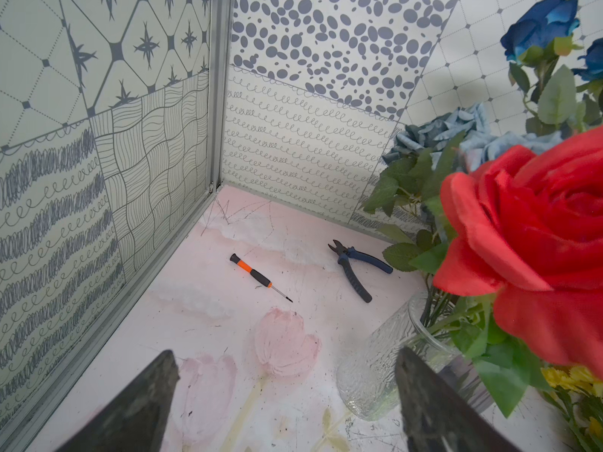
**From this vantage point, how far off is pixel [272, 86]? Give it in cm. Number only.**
54.4

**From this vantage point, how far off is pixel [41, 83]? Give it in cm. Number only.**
21.3

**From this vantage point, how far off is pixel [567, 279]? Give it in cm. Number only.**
9.6

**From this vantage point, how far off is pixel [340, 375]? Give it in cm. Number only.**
39.3

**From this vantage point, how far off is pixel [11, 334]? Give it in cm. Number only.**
26.0

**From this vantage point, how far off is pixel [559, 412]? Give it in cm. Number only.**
47.9

